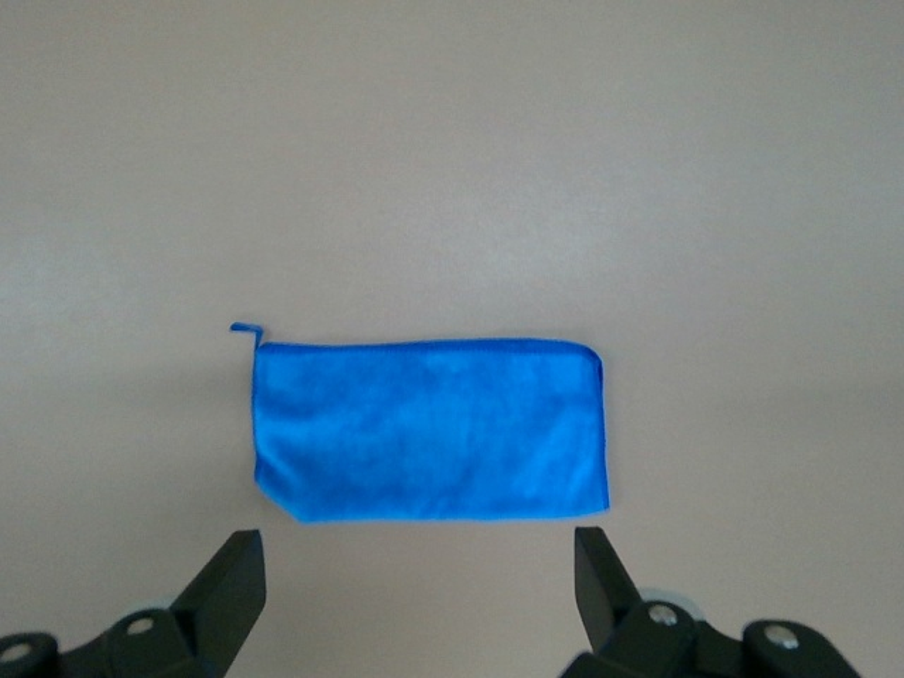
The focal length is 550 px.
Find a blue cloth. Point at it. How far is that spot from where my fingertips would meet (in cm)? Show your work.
Where the fingertips would meet: at (419, 540), depth ≈ 16.4 cm
Blue cloth: at (478, 430), depth ≈ 44.5 cm
Ahead = object depth − fingertip depth = 44.5 − 16.4 = 28.1 cm
Right of the fingertips ≈ 2.9 cm
Down from the fingertips ≈ 1.2 cm
Total distance = √(ahead² + right² + down²) = √(28.1² + 2.9² + 1.2²) = 28.3 cm
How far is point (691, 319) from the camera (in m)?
0.44
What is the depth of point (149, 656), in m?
0.10
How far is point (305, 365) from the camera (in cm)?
44.1
